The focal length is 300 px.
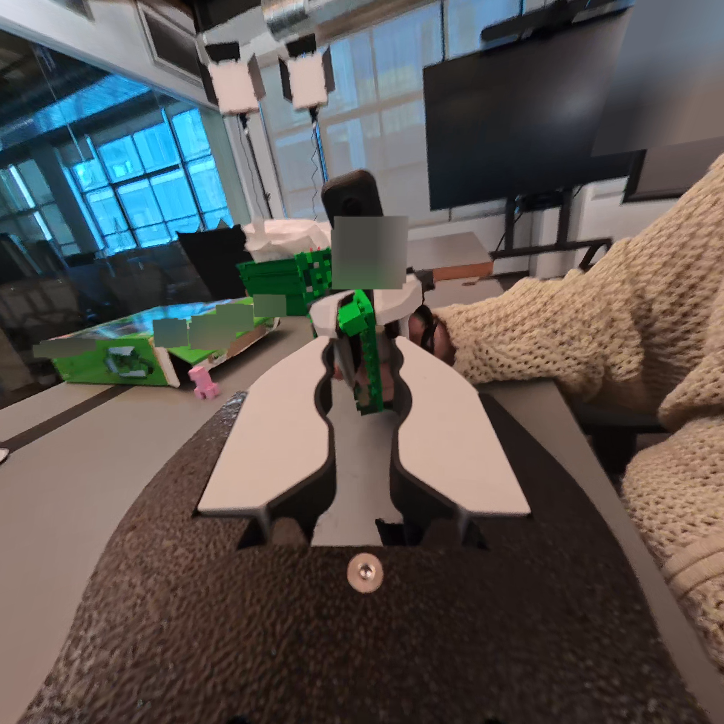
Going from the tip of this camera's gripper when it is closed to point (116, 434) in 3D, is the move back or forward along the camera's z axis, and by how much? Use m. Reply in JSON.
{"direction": "forward", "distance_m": 0.192}

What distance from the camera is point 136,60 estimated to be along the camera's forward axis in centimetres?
264.8

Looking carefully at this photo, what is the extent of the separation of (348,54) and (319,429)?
15.411 feet

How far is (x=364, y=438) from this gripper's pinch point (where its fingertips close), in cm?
14.1

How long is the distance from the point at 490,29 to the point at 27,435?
2988 millimetres

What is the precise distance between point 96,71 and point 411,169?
3388 mm

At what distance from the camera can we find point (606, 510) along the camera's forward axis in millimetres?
172

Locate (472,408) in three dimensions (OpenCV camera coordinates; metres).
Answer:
(0.032, 0.014, 0.089)

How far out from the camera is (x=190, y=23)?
10.345 feet

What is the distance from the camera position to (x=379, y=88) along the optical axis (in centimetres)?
339.0

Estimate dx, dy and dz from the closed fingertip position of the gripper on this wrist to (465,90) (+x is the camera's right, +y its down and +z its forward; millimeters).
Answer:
(745, -1937, 2036)

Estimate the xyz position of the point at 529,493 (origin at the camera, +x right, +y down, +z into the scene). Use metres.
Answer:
(0.036, 0.029, 0.066)

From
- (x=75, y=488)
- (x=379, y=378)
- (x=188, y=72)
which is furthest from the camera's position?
(x=188, y=72)

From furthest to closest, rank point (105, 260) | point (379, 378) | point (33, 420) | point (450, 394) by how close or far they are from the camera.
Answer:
point (105, 260)
point (33, 420)
point (379, 378)
point (450, 394)

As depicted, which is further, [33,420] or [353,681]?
[33,420]

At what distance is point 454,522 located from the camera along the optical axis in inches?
2.49

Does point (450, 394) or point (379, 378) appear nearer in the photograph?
point (450, 394)

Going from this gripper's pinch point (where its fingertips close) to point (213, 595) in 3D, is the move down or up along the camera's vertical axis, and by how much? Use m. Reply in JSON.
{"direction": "down", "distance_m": 0.045}

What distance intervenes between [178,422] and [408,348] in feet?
1.054

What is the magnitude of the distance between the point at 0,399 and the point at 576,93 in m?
5.097

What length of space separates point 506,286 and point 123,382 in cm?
340.4

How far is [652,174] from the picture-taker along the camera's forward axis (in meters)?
0.743

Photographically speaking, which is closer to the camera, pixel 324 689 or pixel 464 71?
pixel 324 689

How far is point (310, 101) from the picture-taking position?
173.3 cm

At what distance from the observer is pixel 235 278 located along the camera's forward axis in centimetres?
147.0

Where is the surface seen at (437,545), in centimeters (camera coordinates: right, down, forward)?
(1.4, 3.4, 5.6)

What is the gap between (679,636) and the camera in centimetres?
12.0
